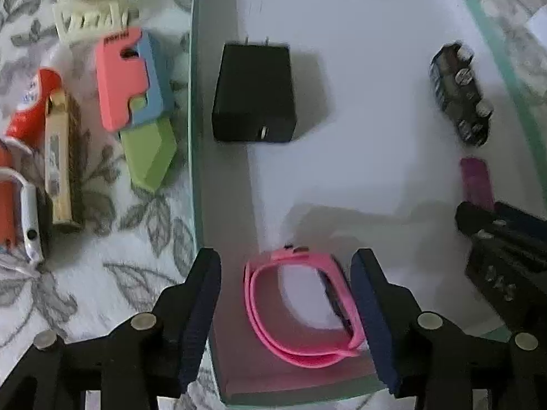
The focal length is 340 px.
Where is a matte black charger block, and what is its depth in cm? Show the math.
Location: (254, 92)
Edge pixels: (214, 92), (294, 93)
Size in pixels = √((294 - 214)² + (93 - 92)²) = 80 px
Physical size ≈ 4.0 cm
Depth = focal length · physical size / size in pixels = 340 · 4.0 / 80 = 17.0 cm
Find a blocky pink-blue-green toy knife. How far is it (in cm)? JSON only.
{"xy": [138, 106], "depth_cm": 17.2}
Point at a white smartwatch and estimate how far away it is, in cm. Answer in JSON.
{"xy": [8, 222], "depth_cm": 14.4}
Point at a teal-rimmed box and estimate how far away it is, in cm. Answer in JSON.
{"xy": [495, 34], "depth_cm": 22.3}
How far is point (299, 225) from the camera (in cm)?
17.8
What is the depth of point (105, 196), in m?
0.170
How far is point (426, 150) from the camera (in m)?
0.206
